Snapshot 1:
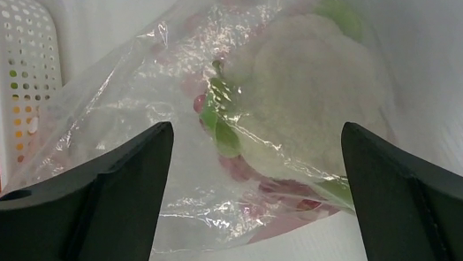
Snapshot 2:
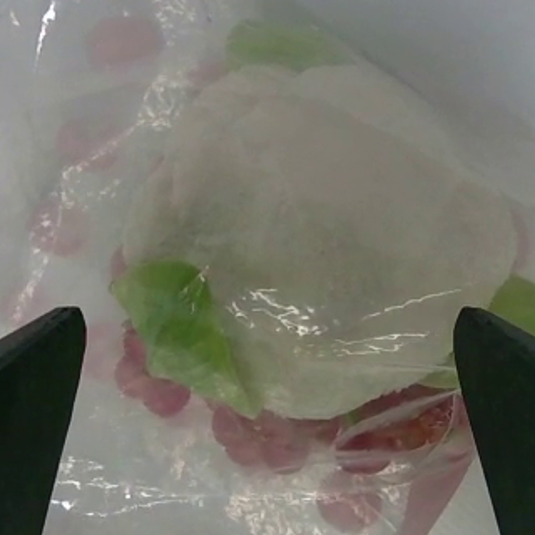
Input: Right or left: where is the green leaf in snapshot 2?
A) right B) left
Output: B
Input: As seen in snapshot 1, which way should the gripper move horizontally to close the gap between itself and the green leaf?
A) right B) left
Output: A
